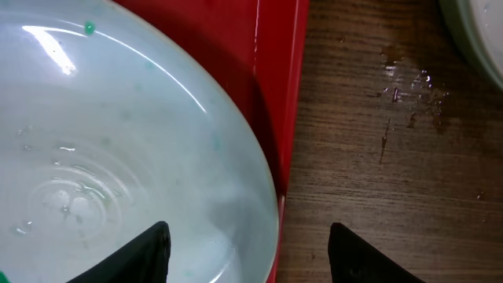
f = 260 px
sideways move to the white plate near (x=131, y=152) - left 5.0 centimetres
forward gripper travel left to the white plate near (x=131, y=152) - 2.4 centimetres
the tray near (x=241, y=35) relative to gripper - left 0.3 centimetres, up 6.7 centimetres, forward 3.1 centimetres
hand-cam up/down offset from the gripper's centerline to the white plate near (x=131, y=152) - up 2.1 centimetres
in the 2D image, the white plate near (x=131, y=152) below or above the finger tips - above
